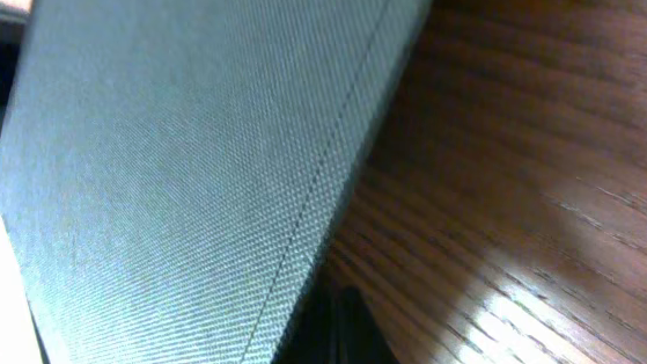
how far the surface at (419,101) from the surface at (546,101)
I get 3.1 cm.
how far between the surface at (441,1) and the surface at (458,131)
The distance is about 3.1 cm.
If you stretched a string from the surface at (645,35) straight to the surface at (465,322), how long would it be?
Best guess: 7.7 cm.
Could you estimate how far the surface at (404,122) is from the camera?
It's about 10.3 cm away.
